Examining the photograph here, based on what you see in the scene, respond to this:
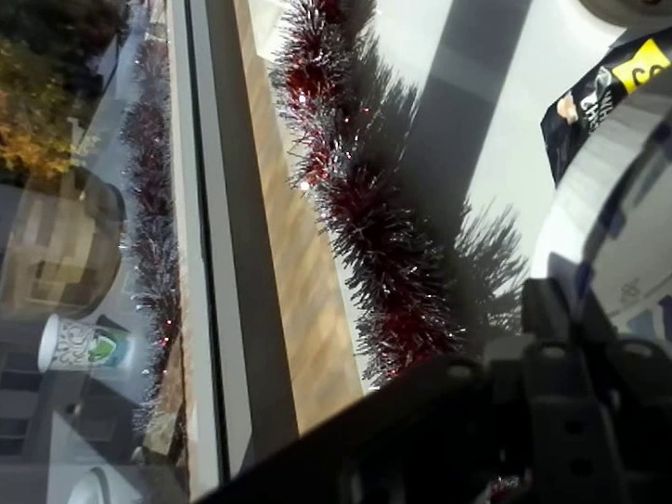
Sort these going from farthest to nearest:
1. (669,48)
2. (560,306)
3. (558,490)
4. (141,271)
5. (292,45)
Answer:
1. (141,271)
2. (292,45)
3. (669,48)
4. (560,306)
5. (558,490)

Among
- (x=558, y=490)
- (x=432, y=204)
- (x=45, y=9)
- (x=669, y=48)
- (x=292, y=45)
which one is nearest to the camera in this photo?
(x=558, y=490)

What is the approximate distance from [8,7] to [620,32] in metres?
3.493

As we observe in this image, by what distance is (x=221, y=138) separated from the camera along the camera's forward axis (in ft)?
2.915

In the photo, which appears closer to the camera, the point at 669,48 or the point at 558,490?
the point at 558,490

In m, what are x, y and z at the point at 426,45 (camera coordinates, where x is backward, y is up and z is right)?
(-0.622, 0.192, 0.084)

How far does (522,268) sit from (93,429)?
100.1 centimetres

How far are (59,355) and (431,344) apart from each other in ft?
2.792

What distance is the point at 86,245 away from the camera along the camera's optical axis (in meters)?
1.520

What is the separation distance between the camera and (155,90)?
4.589 feet

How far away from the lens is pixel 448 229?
0.537m

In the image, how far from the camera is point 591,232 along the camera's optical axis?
143 mm

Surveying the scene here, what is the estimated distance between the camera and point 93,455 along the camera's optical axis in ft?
3.972

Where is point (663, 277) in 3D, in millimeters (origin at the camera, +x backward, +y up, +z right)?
(-197, -8, 100)

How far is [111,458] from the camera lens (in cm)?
111.1

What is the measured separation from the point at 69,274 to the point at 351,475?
152.4 centimetres

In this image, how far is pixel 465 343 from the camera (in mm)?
483

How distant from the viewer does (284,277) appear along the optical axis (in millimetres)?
746

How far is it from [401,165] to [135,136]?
109.0 cm

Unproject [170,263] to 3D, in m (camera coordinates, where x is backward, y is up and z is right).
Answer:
(-1.082, -0.017, -0.246)

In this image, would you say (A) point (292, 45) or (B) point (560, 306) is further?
(A) point (292, 45)

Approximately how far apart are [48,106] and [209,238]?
2.981 metres

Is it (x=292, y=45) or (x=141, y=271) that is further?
(x=141, y=271)
